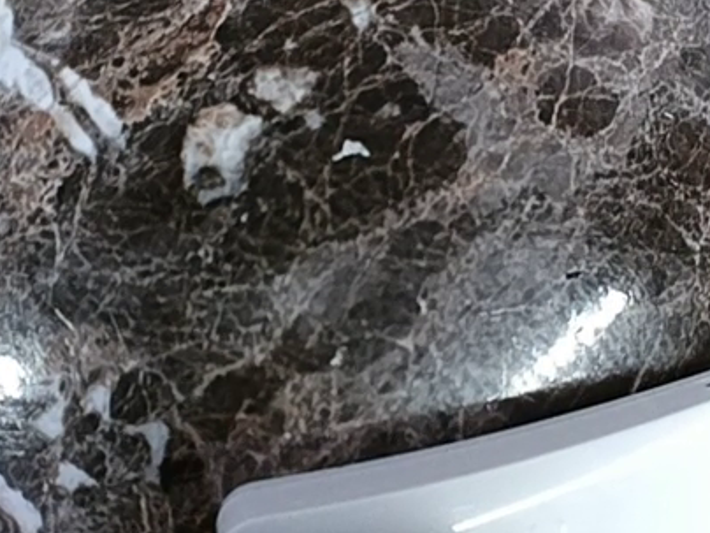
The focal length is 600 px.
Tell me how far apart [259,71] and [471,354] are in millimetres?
63

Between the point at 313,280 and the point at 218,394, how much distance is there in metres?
0.025

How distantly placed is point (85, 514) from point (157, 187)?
6.0 cm

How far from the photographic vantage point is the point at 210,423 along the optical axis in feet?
0.327

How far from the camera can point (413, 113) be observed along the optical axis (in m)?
0.104

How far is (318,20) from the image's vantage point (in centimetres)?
9.9

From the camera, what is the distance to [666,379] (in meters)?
0.122

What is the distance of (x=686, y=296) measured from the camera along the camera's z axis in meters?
0.121

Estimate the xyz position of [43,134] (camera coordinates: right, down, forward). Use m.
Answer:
(-0.052, -0.022, 0.090)

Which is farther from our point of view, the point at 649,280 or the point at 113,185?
the point at 649,280

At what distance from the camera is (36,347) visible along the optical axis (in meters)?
0.092

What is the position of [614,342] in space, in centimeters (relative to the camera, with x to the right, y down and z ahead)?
(5.4, 1.6, 11.7)

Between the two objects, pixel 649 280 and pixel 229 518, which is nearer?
pixel 229 518

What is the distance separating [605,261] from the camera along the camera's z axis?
0.378 feet

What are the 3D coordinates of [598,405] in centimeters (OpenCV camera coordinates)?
(4.9, 2.8, 11.2)

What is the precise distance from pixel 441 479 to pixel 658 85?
0.305ft

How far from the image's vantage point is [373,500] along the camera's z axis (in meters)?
0.090

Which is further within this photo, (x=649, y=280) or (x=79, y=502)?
(x=649, y=280)

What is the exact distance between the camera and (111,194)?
93 mm

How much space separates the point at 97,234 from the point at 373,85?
5.4 centimetres
